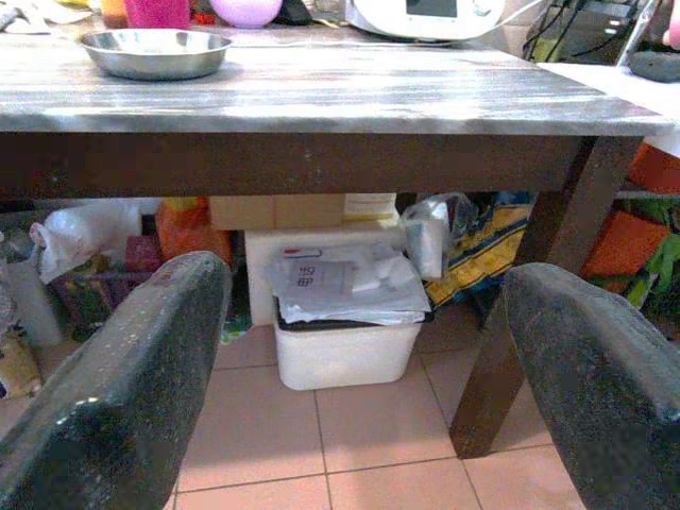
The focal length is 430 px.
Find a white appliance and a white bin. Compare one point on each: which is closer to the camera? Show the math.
White appliance: pixel (436, 20), depth ≈ 73.0 cm
White bin: pixel (369, 355), depth ≈ 90.8 cm
Comparison: 73.0 < 90.8
Closer: white appliance
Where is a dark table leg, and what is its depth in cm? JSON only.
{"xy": [567, 217], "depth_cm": 52.5}
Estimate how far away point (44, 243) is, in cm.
88.7
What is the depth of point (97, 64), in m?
0.433
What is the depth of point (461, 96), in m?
0.468
